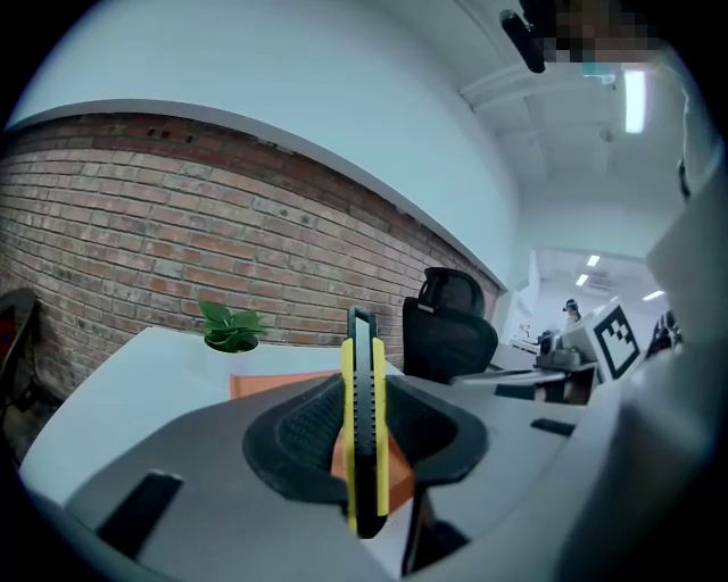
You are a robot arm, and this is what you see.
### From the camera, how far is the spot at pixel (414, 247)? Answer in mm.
983 millimeters.

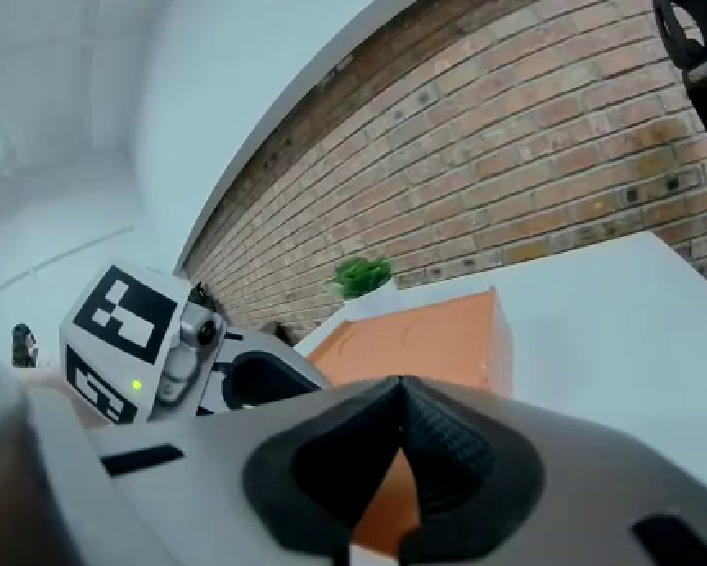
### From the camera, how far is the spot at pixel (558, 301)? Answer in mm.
286 millimeters.

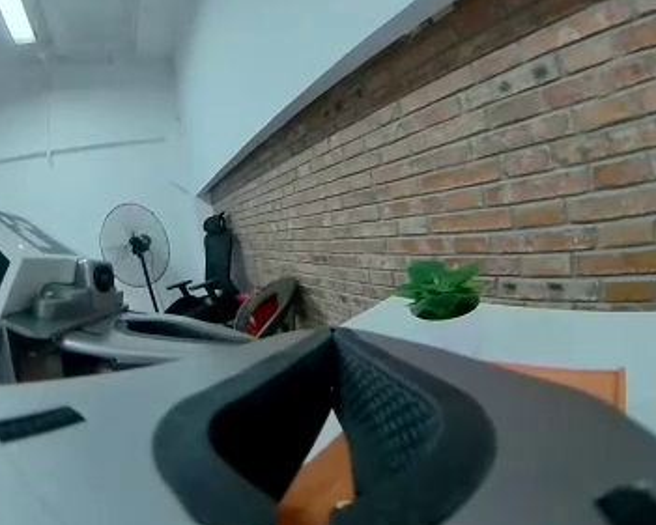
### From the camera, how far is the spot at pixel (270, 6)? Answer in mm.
843 millimeters.

